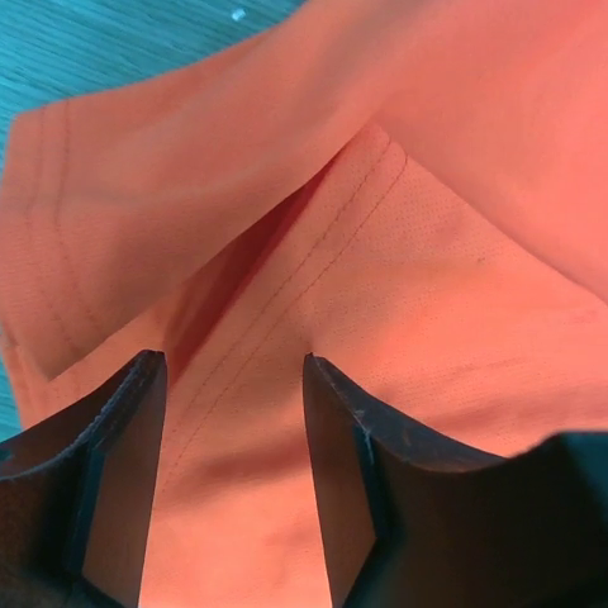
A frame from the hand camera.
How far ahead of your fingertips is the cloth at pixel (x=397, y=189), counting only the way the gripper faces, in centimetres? To be level with the cloth at pixel (x=397, y=189), the gripper must still advance 2.7 centimetres.
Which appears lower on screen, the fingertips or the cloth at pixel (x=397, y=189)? The fingertips are lower in the picture.
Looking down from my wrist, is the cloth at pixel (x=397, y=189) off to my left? No
